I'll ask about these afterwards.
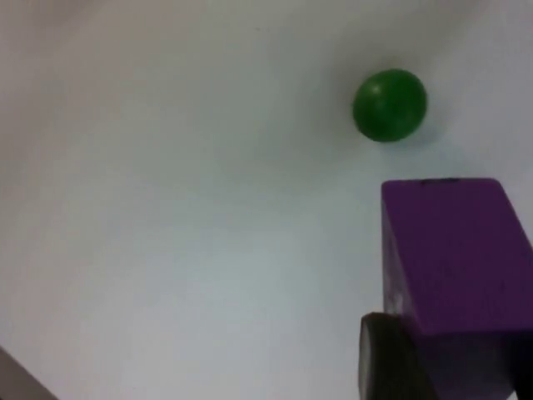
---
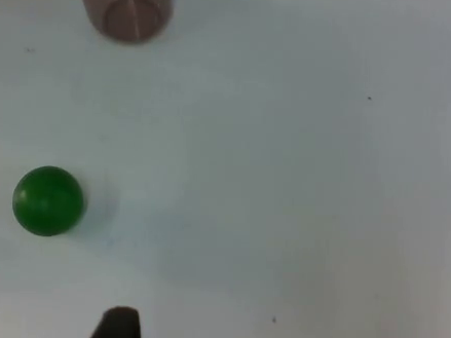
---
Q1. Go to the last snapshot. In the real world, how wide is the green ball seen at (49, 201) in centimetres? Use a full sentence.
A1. The width of the green ball seen at (49, 201) is 4.4 centimeters.

